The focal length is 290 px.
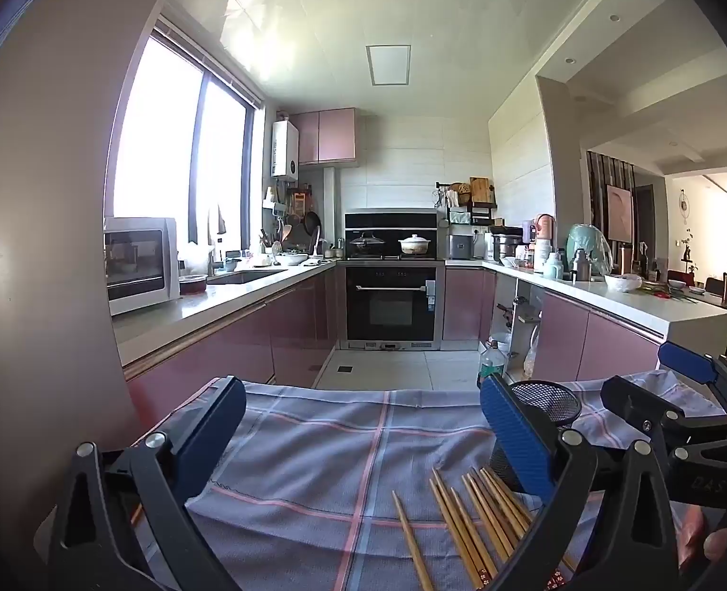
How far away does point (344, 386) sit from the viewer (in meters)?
1.934

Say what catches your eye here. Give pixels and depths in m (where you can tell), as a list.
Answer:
- mesh cup (546,405)
- chopsticks (474,525): 0.193 m

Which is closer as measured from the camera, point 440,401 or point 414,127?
point 440,401

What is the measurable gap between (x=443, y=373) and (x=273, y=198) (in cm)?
195.1

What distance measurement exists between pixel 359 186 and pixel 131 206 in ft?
7.388

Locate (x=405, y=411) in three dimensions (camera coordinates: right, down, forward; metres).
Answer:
(0.060, 0.168, 0.400)

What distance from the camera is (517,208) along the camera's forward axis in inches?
86.66

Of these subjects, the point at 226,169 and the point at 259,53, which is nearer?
the point at 259,53

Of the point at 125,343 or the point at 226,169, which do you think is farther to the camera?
the point at 226,169

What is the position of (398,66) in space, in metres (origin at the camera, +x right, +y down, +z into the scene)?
(0.267, -1.713, 1.683)

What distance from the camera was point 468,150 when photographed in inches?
105.46

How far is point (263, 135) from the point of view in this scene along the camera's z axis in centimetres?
213.1

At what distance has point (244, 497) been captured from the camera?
8.97 inches

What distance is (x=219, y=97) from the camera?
160.2 centimetres

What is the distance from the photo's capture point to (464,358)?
7.640 feet

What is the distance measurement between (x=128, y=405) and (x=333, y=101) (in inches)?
111.53

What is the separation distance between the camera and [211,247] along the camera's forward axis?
143.3 centimetres

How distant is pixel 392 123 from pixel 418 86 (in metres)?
0.727
